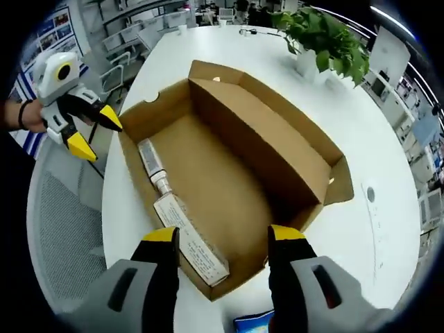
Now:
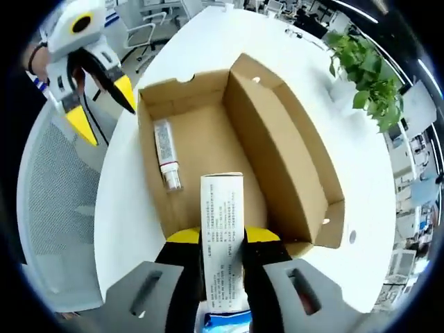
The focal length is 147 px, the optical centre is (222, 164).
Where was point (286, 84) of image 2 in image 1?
[248, 75]
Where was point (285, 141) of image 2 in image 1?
[256, 118]
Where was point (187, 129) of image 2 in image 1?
[169, 142]
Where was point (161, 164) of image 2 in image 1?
[150, 175]
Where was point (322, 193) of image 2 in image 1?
[320, 158]
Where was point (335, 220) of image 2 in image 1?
[341, 176]
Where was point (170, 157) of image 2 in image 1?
[156, 167]
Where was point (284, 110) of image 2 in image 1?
[253, 97]
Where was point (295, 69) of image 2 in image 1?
[257, 61]
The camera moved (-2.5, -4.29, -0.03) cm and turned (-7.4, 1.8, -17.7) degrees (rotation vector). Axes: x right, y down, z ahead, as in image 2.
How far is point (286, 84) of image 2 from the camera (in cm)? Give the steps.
Match in image 1: (248, 75)
Lens distortion: too large to triangulate
Estimated depth ≈ 27.8 cm
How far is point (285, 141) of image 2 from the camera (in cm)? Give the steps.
Match in image 1: (256, 118)
Lens distortion: too large to triangulate
Estimated depth ≈ 19.7 cm
